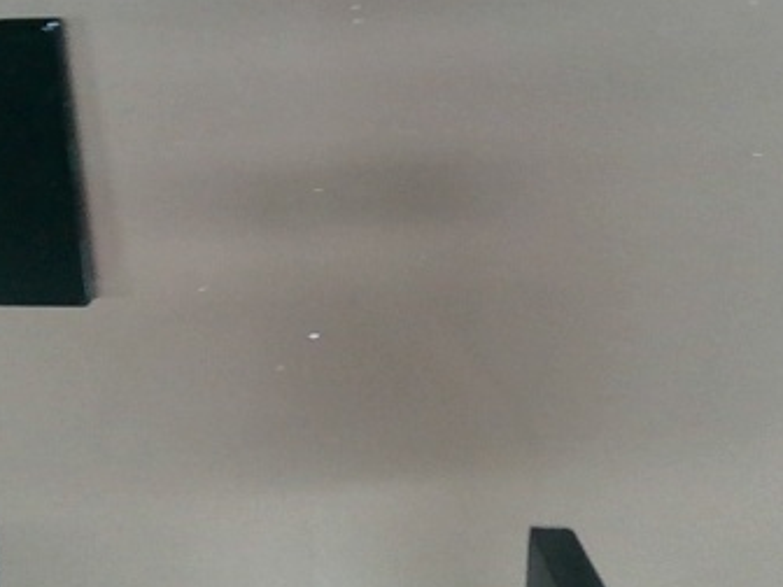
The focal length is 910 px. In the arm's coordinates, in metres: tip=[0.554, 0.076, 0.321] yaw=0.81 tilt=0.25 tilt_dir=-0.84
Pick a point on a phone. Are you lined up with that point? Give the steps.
Phone: pixel (5, 159)
Where the gripper would land: (314, 111)
Gap right in the picture ≈ -0.160 m
Gap up in the picture ≈ -0.023 m
Picture right, in the arm's axes = (cos(yaw), sin(yaw)) = (cos(0.81), sin(0.81)) = (0.689, 0.724)
Picture up, in the arm's axes = (-sin(yaw), cos(yaw)) = (-0.724, 0.689)
Move = gap right * picture right + gap up * picture up = -0.160 * (0.689, 0.724) + (-0.023) * (-0.724, 0.689) = (-0.094, -0.132) m
New position = tip + move = (0.554, 0.076) + (-0.094, -0.132) = (0.460, -0.056) m
Length of the move = sqrt((-0.094)^2 + (-0.132)^2) = 0.162 m
Lined up (within 0.02 m)? 0.162 >= 0.02, so no
